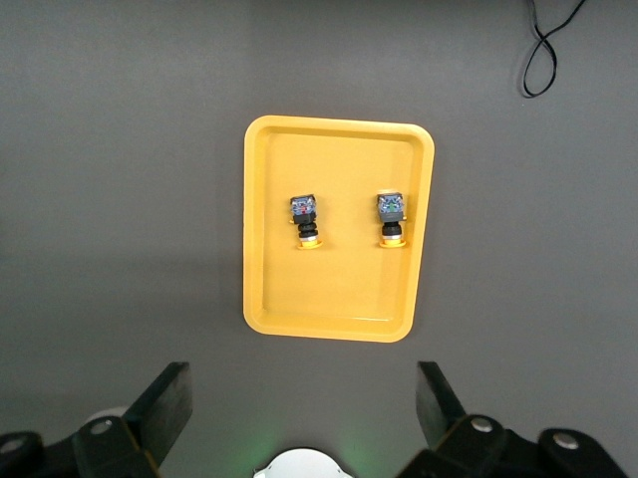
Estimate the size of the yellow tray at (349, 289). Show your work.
Actual span ≈ 33.2 cm
Edge pixels: (326, 338), (341, 120)
Span in the image = sqrt((341 - 326)^2 + (338 - 120)^2) = 219 px
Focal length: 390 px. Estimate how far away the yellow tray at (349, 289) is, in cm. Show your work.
Distance = focal length * actual span / span in the image = 390 * 33.2 / 219 = 59.1 cm
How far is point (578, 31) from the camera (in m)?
0.512
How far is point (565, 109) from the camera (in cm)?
53.7
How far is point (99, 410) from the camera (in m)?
0.696
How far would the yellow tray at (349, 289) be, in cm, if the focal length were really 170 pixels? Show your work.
Distance = focal length * actual span / span in the image = 170 * 33.2 / 219 = 25.8 cm
